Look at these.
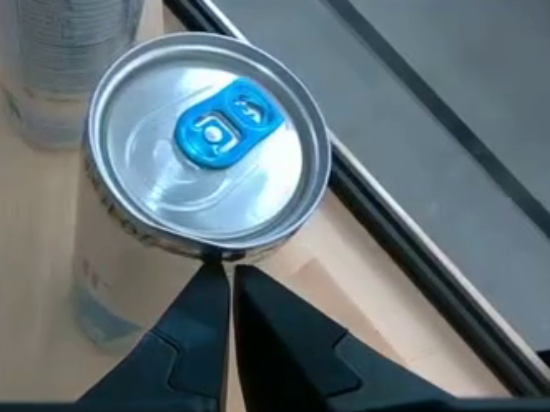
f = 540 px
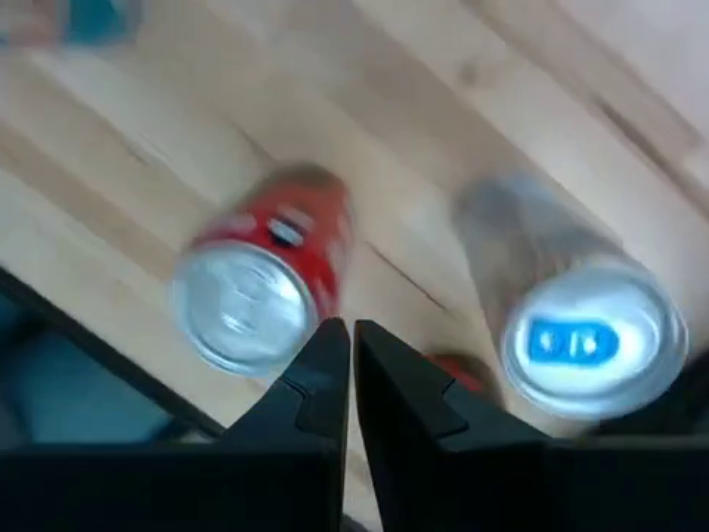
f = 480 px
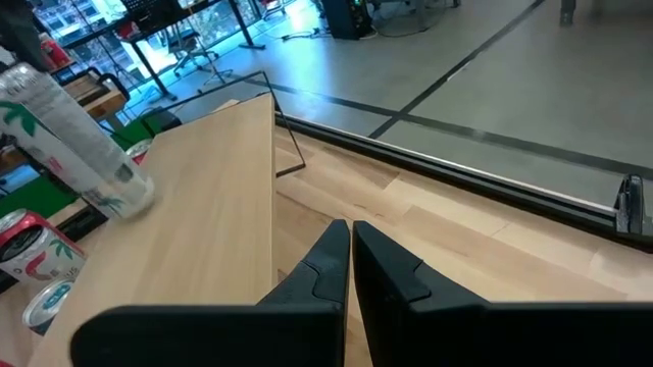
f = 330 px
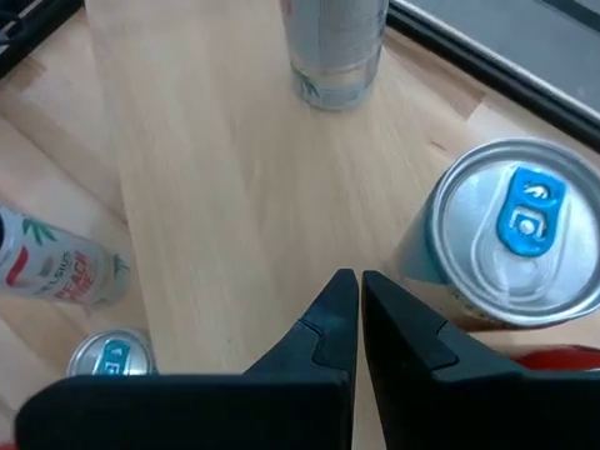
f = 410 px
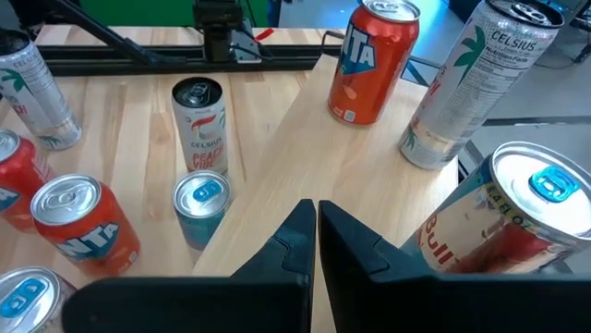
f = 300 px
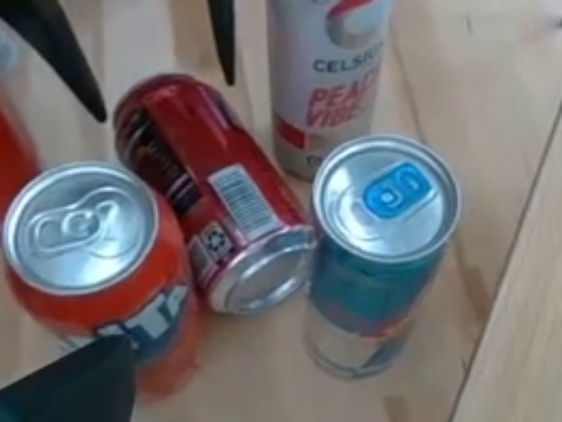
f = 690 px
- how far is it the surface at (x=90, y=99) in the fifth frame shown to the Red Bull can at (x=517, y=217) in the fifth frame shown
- 0.613 meters
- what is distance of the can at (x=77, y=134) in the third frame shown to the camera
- 0.270 meters
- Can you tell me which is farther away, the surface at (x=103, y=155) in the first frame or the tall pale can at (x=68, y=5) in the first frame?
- the tall pale can at (x=68, y=5) in the first frame
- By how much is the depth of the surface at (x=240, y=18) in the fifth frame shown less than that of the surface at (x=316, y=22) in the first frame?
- 1.170 meters
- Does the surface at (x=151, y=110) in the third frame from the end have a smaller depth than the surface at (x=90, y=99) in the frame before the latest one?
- yes
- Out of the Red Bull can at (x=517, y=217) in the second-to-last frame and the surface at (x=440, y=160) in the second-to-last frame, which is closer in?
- the Red Bull can at (x=517, y=217) in the second-to-last frame
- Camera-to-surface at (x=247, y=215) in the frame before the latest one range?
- 0.250 meters
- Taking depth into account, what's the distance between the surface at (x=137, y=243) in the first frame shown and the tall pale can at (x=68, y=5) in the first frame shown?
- 0.088 meters
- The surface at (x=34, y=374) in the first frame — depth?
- 0.200 meters
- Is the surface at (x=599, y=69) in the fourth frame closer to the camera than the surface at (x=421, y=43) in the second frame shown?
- no
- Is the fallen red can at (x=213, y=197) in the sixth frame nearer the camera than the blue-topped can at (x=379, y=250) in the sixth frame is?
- no
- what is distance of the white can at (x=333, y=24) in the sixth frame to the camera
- 0.295 meters
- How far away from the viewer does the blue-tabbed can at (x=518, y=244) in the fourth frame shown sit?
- 0.103 meters
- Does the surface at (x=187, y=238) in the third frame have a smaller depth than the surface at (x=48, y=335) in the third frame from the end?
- yes
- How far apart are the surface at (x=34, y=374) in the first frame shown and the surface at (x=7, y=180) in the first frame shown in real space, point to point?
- 0.084 meters
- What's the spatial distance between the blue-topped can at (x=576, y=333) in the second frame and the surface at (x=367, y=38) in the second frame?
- 0.175 meters
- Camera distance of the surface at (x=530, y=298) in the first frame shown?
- 1.574 meters
